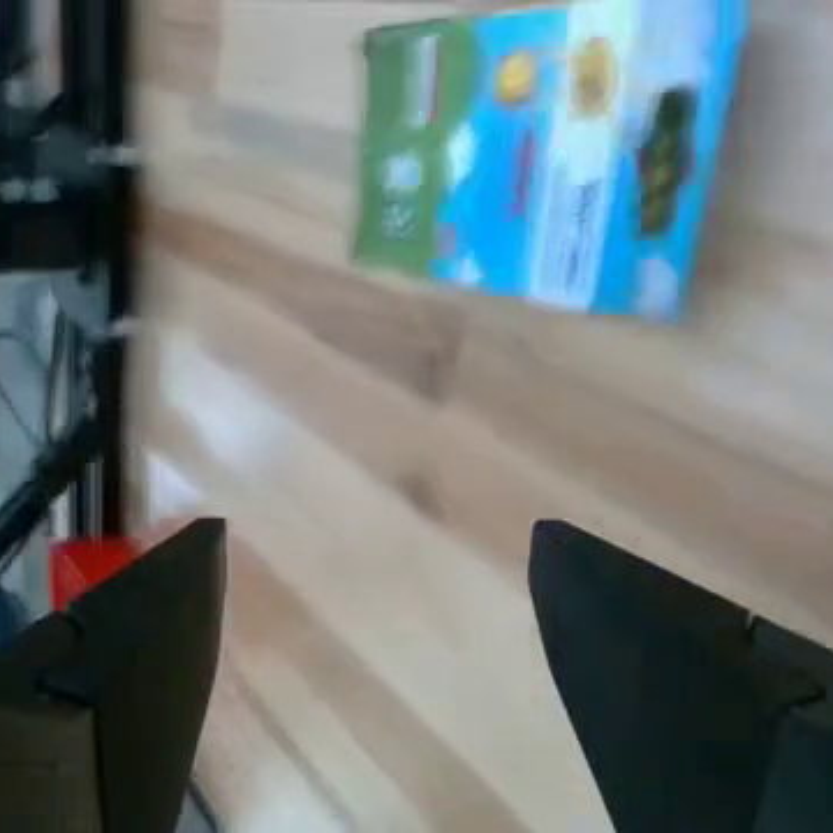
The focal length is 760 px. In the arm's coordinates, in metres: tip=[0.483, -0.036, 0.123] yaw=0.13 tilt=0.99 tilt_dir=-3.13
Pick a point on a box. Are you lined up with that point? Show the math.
Box: pixel (547, 107)
Spot straight below the gripper: (794, 427)
Offset right in the image ≈ -0.054 m
Offset up in the image ≈ 0.074 m
Image right, in the arm's axes = (cos(yaw), sin(yaw)) = (cos(0.13), sin(0.13)) = (0.992, 0.130)
Image up, in the arm's axes = (-sin(yaw), cos(yaw)) = (-0.130, 0.992)
Move = offset right × image right + offset up × image up = -0.054 × (0.992, 0.130) + 0.074 × (-0.130, 0.992) = (-0.063, 0.066) m
Goal = tip + move = (0.483, -0.036) + (-0.063, 0.066) = (0.420, 0.030) m
Distance to move = √((-0.063)² + 0.066²) = 0.091 m
Lined up (within 0.02 m)? 0.091 ≥ 0.02, so no
